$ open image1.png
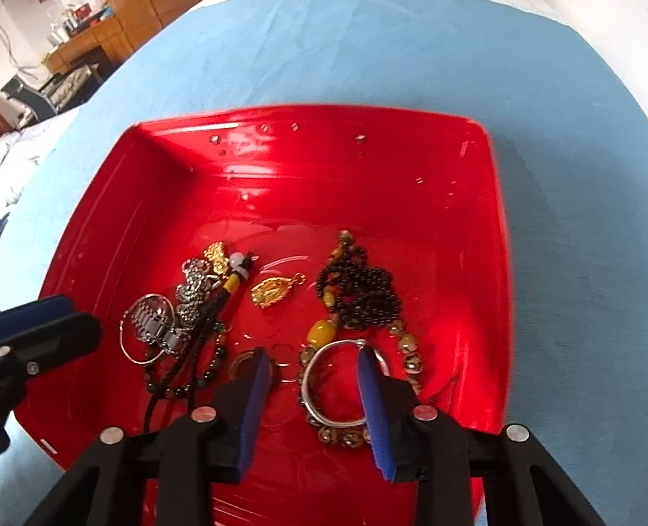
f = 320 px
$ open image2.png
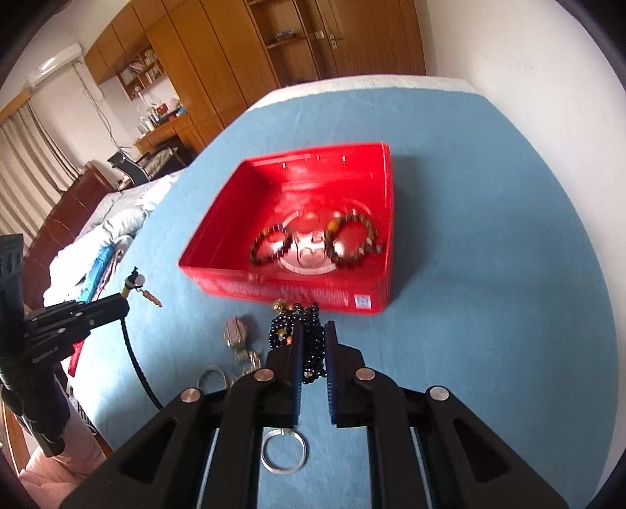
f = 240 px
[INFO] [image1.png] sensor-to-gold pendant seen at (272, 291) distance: 183 millimeters.
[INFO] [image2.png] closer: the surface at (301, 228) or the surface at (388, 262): The surface at (388, 262).
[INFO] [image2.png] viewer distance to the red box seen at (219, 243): 344 millimeters.
